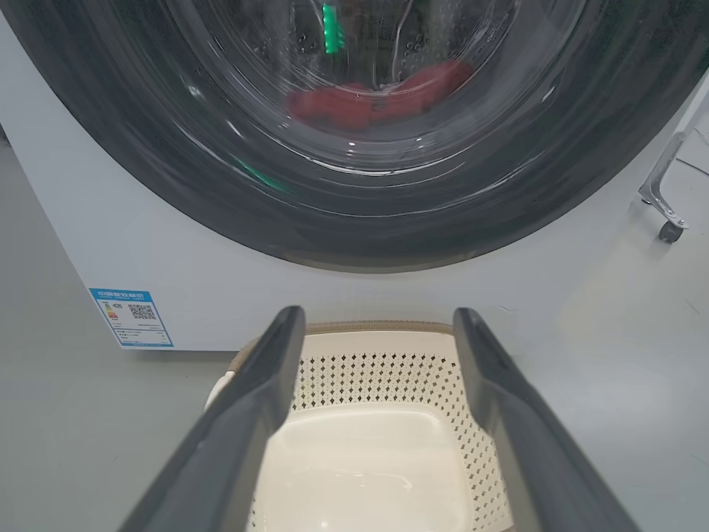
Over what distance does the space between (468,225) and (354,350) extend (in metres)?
0.184

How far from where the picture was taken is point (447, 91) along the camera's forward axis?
0.323 m

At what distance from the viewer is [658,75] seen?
0.234 m

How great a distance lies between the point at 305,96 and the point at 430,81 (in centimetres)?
11.2

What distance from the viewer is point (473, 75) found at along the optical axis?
31.1 cm

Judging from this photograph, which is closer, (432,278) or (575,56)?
(575,56)

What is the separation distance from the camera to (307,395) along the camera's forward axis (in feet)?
1.427

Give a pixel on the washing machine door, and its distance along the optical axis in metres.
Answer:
[126,141], 0.275 metres

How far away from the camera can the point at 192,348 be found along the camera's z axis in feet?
1.593

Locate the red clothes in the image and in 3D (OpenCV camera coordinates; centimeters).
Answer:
[371,100], at (1.5, -15.2, 33.8)

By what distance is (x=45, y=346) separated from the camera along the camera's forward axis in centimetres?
49.6

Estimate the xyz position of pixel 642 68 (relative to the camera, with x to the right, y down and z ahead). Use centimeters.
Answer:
(19.9, -13.7, 23.4)

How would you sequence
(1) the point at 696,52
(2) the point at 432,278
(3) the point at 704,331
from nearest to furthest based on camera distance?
(1) the point at 696,52 → (2) the point at 432,278 → (3) the point at 704,331

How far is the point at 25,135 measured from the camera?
0.297 m

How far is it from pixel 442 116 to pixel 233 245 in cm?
23.1

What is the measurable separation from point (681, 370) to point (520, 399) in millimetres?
722

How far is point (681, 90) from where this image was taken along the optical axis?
0.780ft

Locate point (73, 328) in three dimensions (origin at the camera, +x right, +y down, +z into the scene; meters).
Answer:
(-0.373, 0.083, 0.519)

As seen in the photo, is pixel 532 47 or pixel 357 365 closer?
pixel 532 47
